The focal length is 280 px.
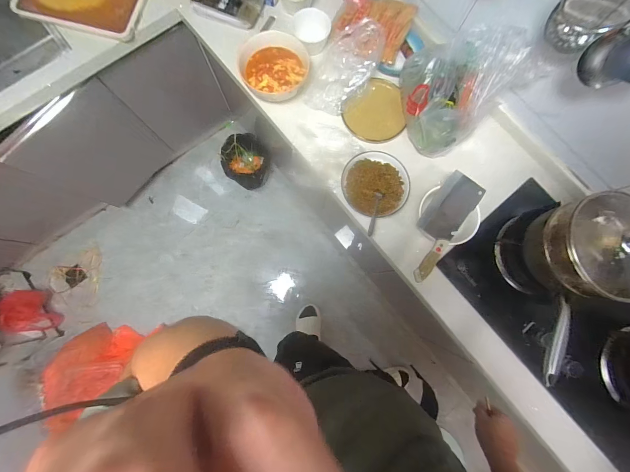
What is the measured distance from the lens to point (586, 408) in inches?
33.71

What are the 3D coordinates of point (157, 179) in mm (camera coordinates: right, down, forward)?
(-970, -351, 1725)

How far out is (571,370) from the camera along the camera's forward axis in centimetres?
73.6

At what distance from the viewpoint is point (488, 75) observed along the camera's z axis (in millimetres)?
726

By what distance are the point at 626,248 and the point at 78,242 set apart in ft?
7.62

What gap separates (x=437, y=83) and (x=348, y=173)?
1.091 ft

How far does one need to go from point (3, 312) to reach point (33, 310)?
0.11 meters

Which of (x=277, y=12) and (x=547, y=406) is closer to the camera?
(x=547, y=406)

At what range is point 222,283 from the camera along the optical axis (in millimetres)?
1642

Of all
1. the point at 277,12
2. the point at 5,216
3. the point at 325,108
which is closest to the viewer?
the point at 325,108

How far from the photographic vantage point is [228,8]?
91.0 centimetres

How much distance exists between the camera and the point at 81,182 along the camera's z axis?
1.62 m

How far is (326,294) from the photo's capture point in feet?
5.34

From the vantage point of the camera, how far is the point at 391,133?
89.8cm

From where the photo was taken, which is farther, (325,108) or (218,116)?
(218,116)

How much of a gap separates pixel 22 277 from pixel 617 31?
2.58 m

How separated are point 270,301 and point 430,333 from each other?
882 mm

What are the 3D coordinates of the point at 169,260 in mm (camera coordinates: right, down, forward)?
(-864, 147, 1669)

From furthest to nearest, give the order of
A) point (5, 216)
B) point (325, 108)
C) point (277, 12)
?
point (5, 216)
point (277, 12)
point (325, 108)

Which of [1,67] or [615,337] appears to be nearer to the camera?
[615,337]

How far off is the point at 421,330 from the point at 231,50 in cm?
153.7

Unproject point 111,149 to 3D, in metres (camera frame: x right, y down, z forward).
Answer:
(-1.176, -0.501, 1.616)

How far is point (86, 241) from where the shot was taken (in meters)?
1.67
